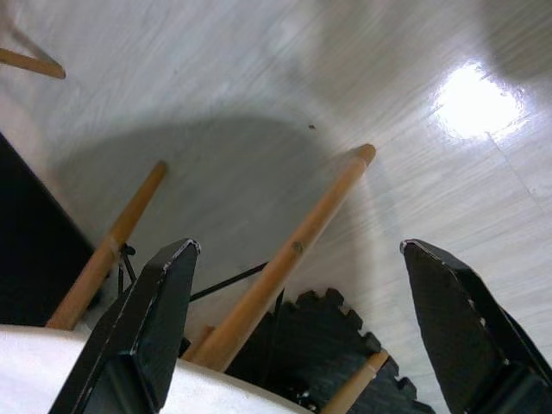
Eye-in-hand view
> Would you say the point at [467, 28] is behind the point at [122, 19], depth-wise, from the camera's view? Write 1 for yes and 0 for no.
0
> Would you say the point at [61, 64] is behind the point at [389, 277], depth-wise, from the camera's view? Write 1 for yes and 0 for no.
1
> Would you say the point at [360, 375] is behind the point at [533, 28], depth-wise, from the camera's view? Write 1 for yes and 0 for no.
1
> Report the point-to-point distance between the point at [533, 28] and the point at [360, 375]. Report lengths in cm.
53.4
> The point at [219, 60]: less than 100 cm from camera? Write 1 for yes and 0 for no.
1
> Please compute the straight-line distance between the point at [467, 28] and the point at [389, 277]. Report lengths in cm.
34.9
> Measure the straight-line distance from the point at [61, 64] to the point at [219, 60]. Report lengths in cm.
34.4
